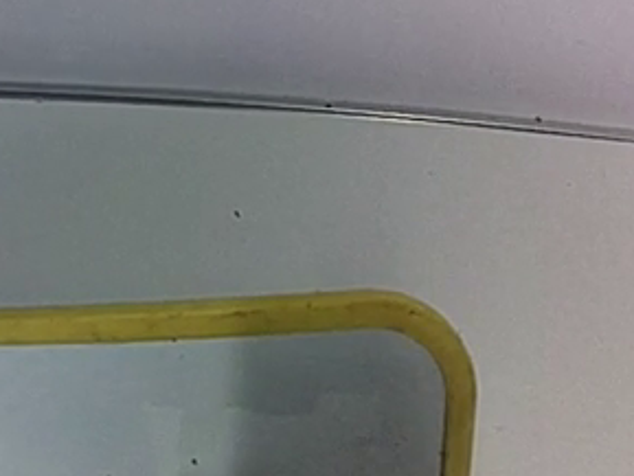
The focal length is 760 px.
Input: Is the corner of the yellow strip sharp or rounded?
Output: The corner of the yellow strip is rounded.
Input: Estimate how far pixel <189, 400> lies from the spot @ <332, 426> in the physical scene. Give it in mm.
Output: 27
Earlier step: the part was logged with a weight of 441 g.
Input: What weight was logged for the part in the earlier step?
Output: The logged weight was 441 g.
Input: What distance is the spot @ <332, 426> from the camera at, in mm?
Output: 138
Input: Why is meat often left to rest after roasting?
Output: Resting helps the meat keep more of its juices when it is cut.
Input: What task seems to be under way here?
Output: Unclear; no task is evident
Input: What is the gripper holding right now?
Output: Nothing that can be seen
